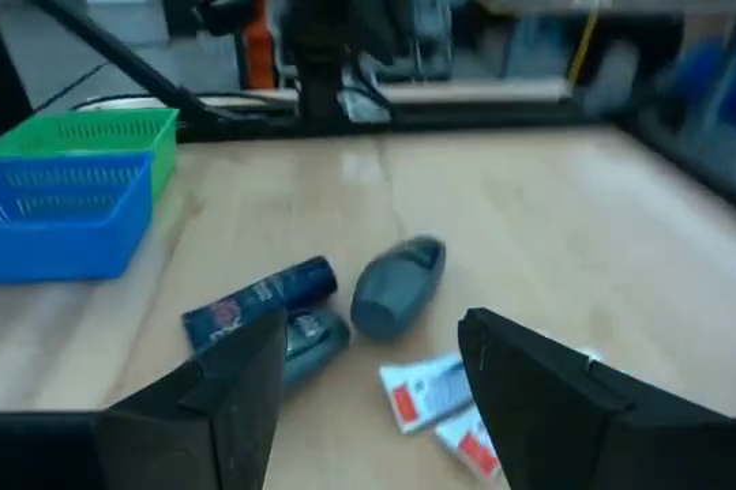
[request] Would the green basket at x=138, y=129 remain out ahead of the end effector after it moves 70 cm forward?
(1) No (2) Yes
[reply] (1)
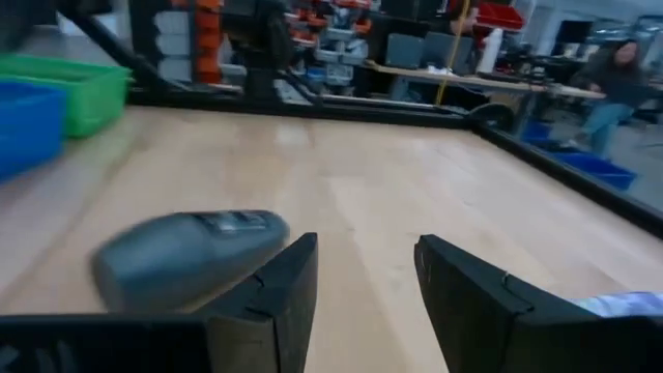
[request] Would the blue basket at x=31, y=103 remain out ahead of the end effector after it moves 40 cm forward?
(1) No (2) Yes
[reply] (1)
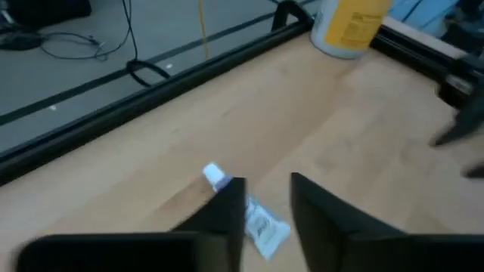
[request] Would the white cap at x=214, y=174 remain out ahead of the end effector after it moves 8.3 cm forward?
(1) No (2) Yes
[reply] (2)
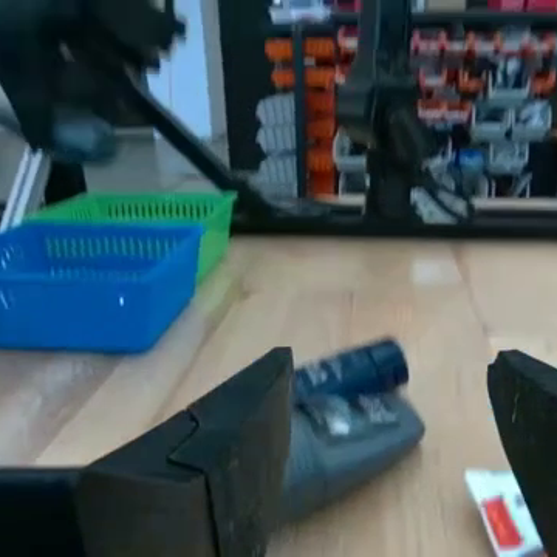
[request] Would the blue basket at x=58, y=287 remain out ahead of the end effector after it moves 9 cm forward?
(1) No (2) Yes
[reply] (2)
